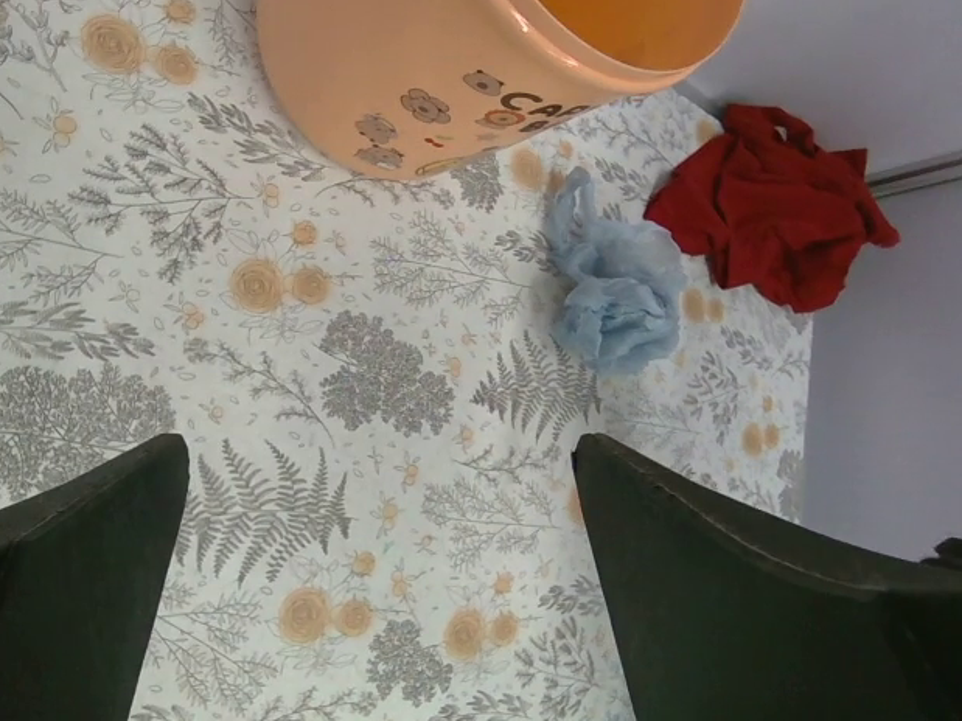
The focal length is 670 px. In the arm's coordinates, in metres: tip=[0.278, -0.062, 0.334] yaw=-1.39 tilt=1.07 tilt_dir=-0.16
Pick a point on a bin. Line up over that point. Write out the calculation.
Bin: pixel (432, 69)
Where the gripper would land: (123, 428)
Gap right in the image ~ 0.116 m
Gap up in the image ~ 0.192 m
Image right, in the arm's axes = (cos(yaw), sin(yaw)) = (cos(-1.39), sin(-1.39)) = (0.180, -0.984)
Image up, in the arm's axes = (-sin(yaw), cos(yaw)) = (0.984, 0.180)
Move = gap right * image right + gap up * image up = 0.116 * (0.180, -0.984) + 0.192 * (0.984, 0.180) = (0.210, -0.080) m
Target = tip + move = (0.278, -0.062) + (0.210, -0.080) = (0.488, -0.142) m
Length of the move = sqrt(0.210**2 + (-0.080)**2) = 0.225 m
Lined up before the move (within 0.02 m)? 0.225 >= 0.02, so no
